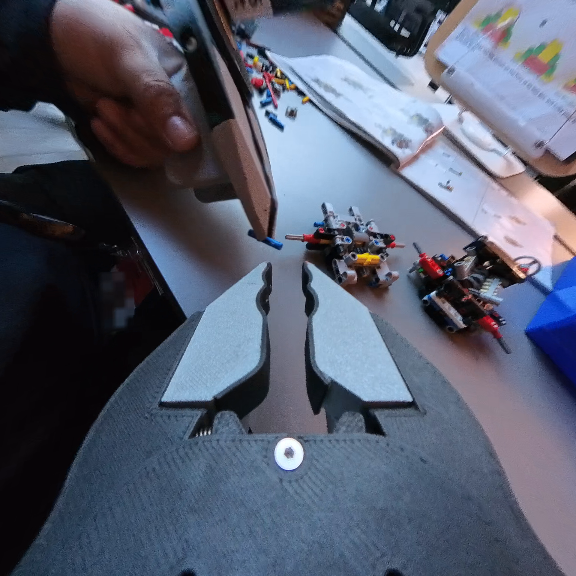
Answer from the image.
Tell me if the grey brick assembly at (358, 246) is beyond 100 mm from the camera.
yes
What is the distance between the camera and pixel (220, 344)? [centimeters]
8.1 cm
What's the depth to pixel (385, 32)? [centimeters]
183.3 cm
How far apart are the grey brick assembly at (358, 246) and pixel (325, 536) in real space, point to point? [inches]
8.1 in
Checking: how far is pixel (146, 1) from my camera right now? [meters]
0.319 m
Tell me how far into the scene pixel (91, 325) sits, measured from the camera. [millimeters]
194 mm
